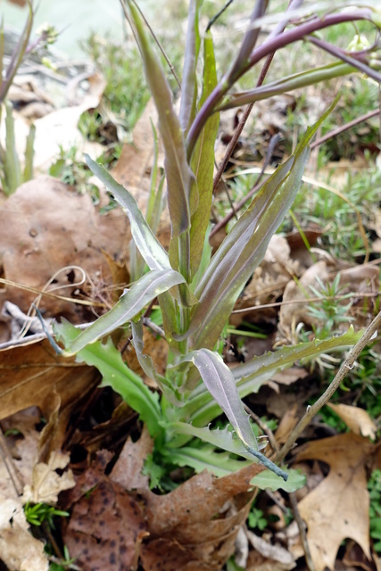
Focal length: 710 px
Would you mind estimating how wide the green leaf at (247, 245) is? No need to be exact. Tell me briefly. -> Best guess: 2 centimeters.
